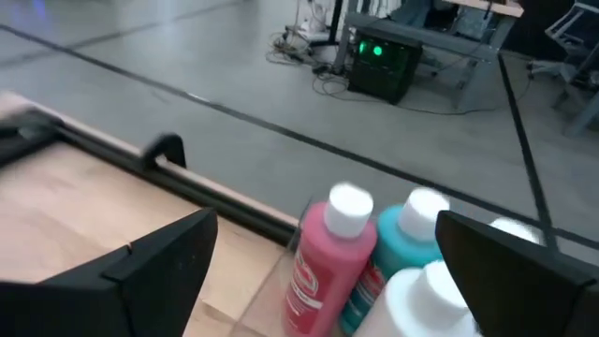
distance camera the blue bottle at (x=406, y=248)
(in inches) Looks like 7.8 inches.
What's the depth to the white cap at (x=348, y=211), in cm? Looks like 17.9 centimeters.
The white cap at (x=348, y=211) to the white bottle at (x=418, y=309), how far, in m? They're about 0.062 meters apart.
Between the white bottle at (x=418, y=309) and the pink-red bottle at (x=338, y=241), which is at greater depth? The pink-red bottle is farther.
